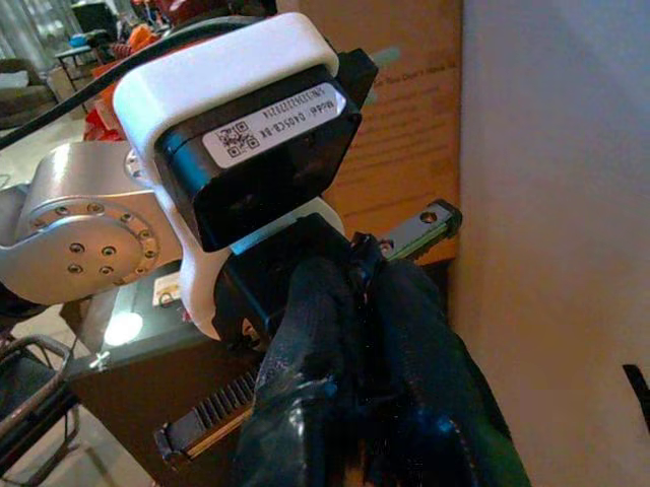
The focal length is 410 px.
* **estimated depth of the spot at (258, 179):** 93mm.
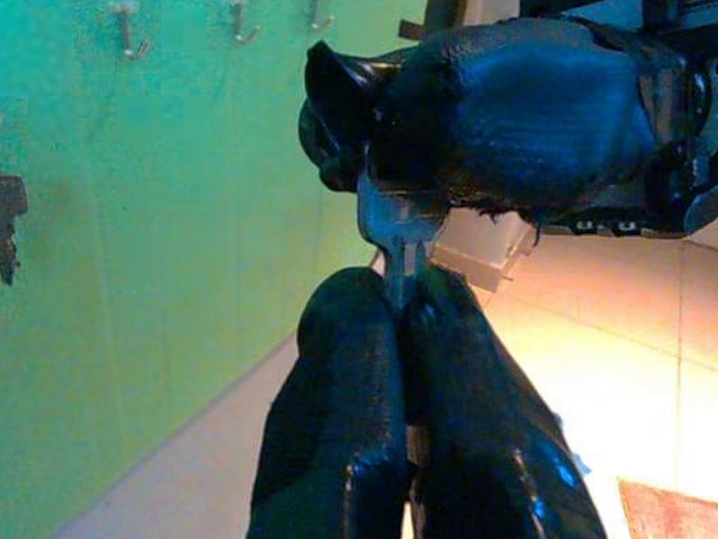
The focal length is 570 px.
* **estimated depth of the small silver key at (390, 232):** 81mm.
